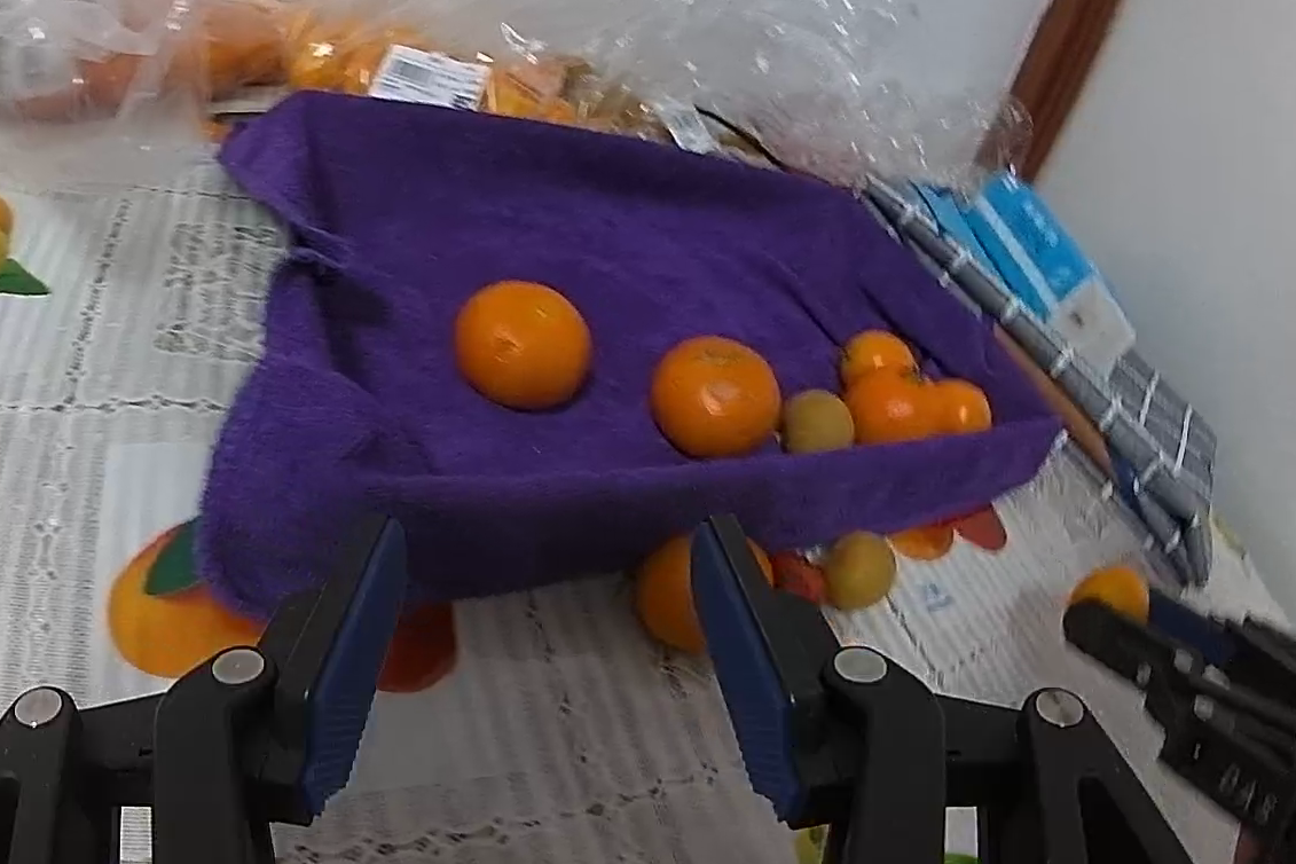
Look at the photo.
Operator: Hey, in this wrist-cam shot, is the barcode label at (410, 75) down or up from the round orange at (518, 338)?
Robot: up
Operator: Toward the round orange at (518, 338), how far does the purple towel at (410, 204) need to go in each camera direction: left/right, up/down, forward/back? Answer in cm. Positive means left and down and forward.
Robot: -4.9, 5.7, -8.4
Operator: Considering only width, is the round orange at (518, 338) narrow enough to pass between fingers opened to 8 centimeters?
Robot: yes
Operator: Is the round orange at (518, 338) closer to the camera or farther from it than the barcode label?
Robot: closer
